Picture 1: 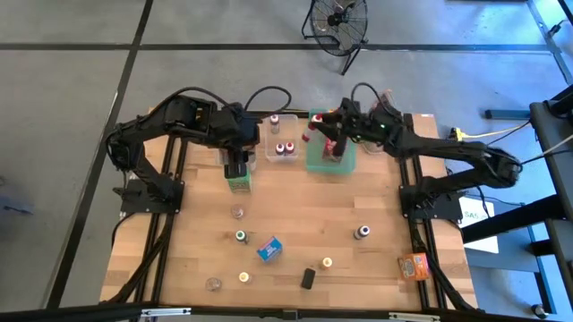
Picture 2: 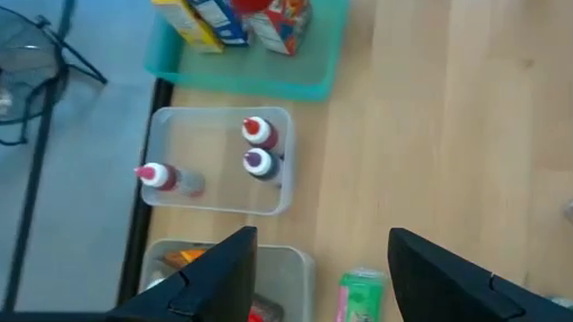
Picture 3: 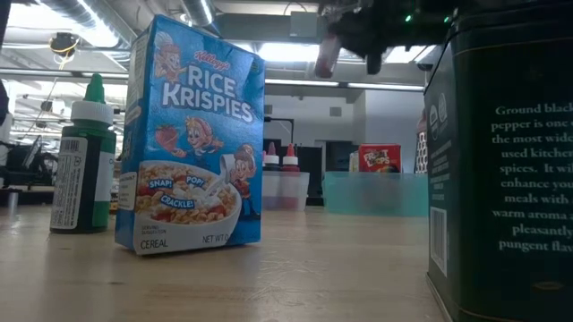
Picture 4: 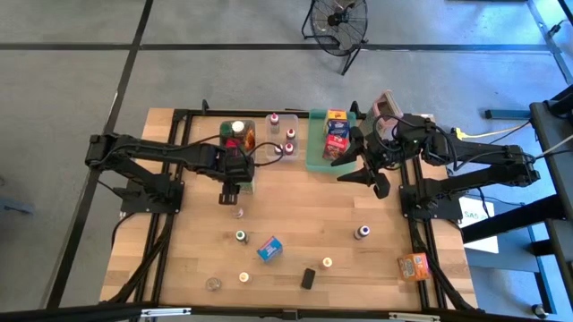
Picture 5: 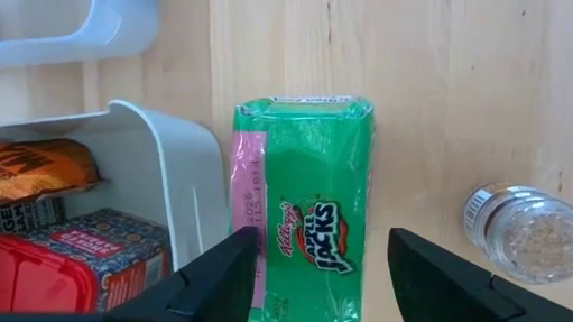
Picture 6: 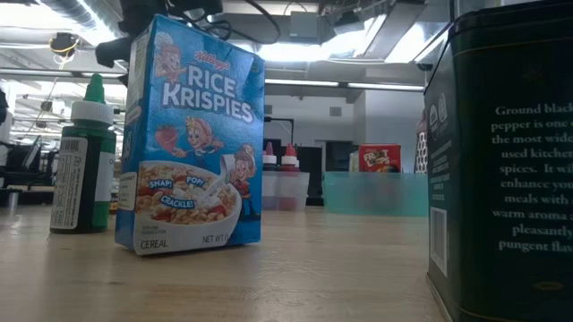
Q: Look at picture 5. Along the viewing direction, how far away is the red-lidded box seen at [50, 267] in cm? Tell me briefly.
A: About 16.6 centimeters from the camera.
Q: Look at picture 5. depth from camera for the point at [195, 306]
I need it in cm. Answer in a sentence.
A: The camera is 6.0 centimeters from the point at [195, 306].
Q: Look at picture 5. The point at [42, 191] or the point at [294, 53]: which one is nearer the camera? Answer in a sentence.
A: It looks like the point at [42, 191] is nearer.
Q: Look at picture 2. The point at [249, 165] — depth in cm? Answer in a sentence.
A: It's roughly 38.8 centimeters from the lens.
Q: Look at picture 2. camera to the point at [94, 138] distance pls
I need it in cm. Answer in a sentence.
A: Its depth is about 164.1 centimeters.
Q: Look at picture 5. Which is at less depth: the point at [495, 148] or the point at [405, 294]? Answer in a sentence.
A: I'd say the point at [405, 294].
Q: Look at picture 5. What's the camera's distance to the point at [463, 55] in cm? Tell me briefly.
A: Looks like 20.1 centimeters.
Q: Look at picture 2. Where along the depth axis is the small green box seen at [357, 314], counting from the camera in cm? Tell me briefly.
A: About 30.4 centimeters from the camera.
